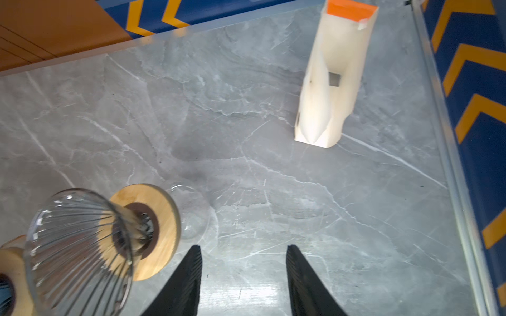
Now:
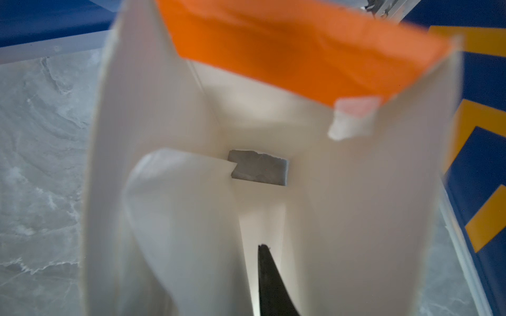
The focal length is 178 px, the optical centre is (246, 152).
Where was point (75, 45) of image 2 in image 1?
[236, 20]
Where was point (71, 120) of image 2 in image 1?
[237, 55]
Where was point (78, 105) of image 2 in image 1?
[240, 48]
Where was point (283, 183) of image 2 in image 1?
[337, 84]
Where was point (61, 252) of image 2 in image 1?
[237, 108]
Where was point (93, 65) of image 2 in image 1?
[246, 29]
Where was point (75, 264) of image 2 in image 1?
[242, 113]
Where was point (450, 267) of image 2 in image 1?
[426, 131]
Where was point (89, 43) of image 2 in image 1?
[242, 18]
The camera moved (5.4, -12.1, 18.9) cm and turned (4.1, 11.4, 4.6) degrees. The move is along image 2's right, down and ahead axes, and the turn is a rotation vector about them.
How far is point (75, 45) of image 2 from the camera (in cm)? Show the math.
Match in image 1: (236, 20)
Lens distortion: small, but non-square pixels can throw off triangulation
Depth by eye ≈ 16.9 cm
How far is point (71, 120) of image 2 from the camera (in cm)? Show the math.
Match in image 1: (237, 55)
Lens distortion: small, but non-square pixels can throw off triangulation
Depth by eye ≈ 15.5 cm
